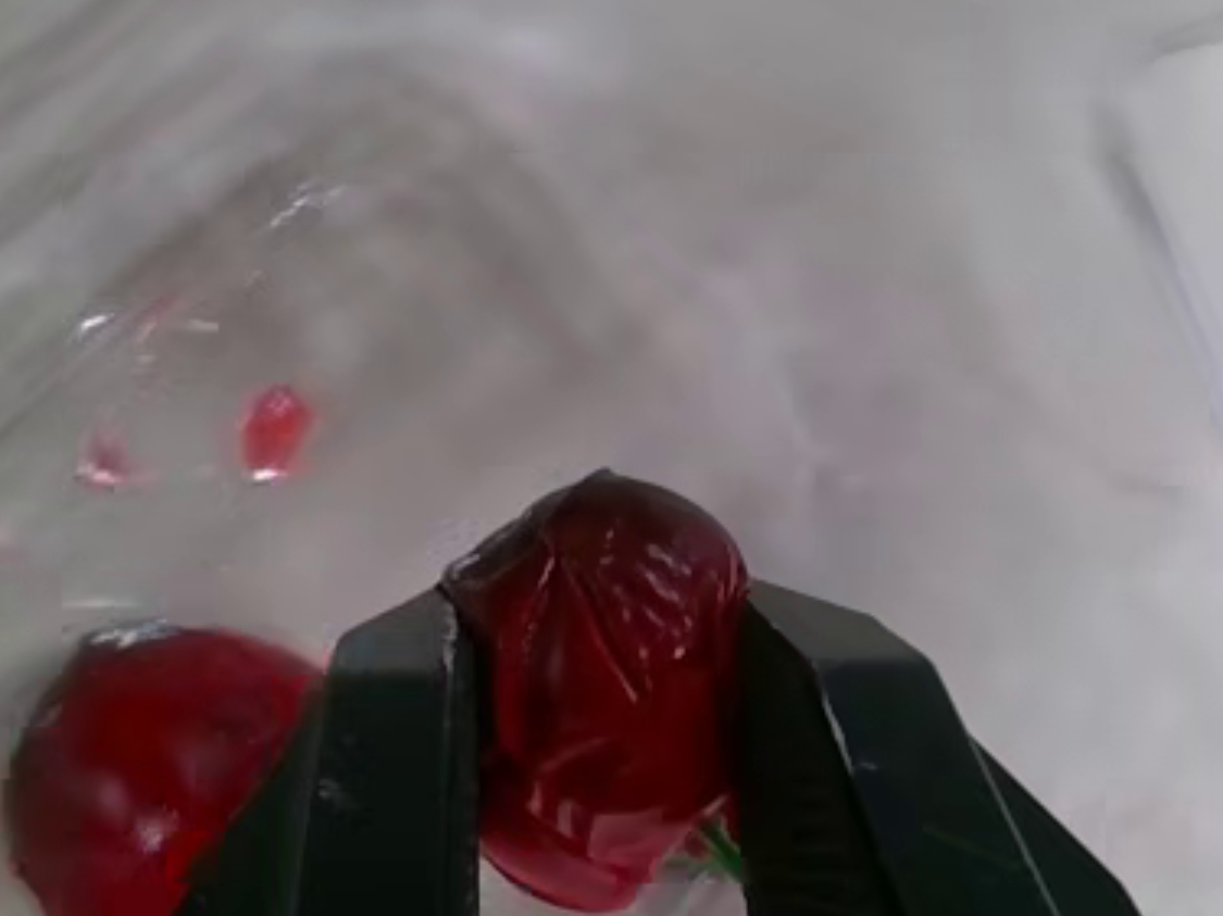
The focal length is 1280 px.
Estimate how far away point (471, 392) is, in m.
0.14
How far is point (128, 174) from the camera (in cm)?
12.3
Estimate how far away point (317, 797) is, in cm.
6.8
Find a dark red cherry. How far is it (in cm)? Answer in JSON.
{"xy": [595, 669], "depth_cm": 8.6}
